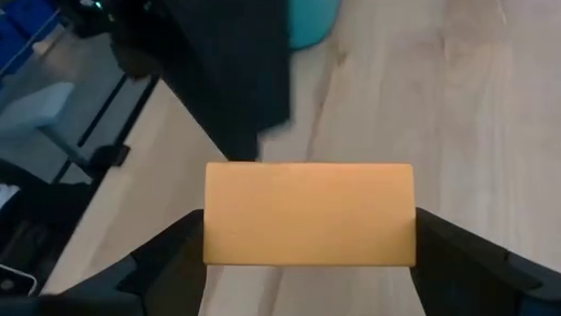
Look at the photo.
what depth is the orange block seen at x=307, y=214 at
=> 9.6 cm
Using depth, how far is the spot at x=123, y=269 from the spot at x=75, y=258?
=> 30.2 cm
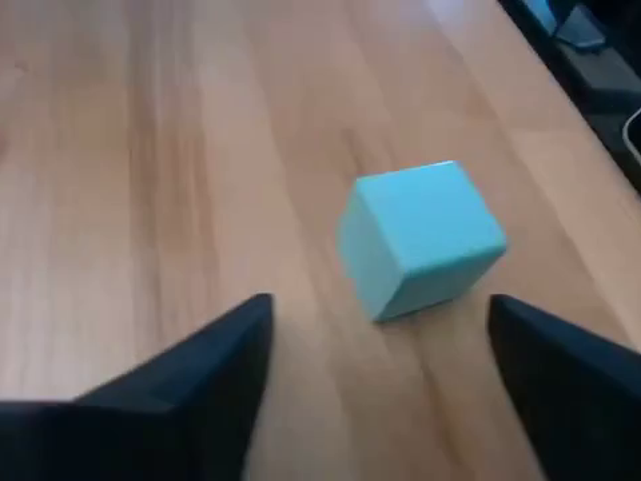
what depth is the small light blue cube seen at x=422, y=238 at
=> 9.8 cm
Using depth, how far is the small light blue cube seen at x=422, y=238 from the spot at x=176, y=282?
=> 6.5 cm
